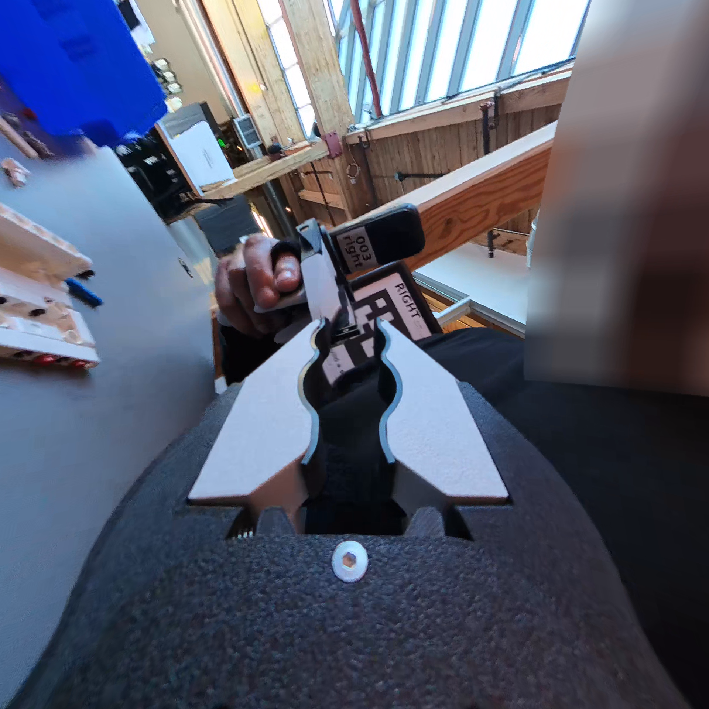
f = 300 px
Operator: Is it the case that the surface at (2, 402) lies farther from the camera than the surface at (245, 328)? Yes or no?
Robot: no
Operator: Does the surface at (541, 69) fall at a range of less than 4000 millimeters from the camera? Yes or no?
Robot: yes
Operator: Please report the distance between the lens and the surface at (519, 232). Answer in mm. Number only.
Robot: 3092
Operator: How far into the scene is the surface at (199, 434), counting from the camera (mm)? Number only.
Robot: 77
Operator: How far off is the surface at (702, 630) from whoever took this picture (mm)? Number only.
Robot: 153
